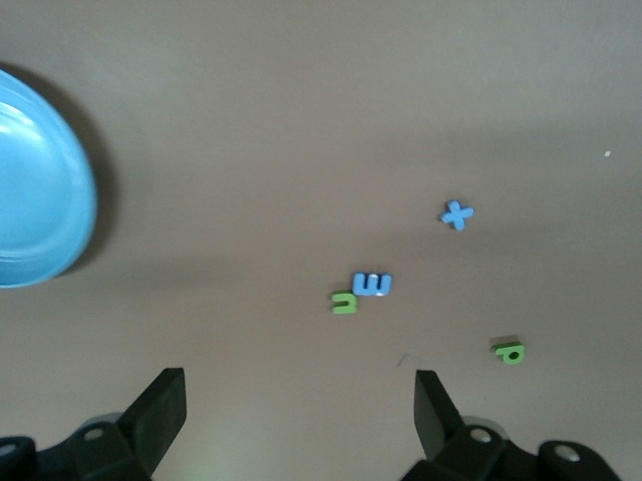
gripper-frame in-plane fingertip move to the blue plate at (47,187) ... 24 cm to the left, then 10 cm up.
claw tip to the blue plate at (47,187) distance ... 33 cm.
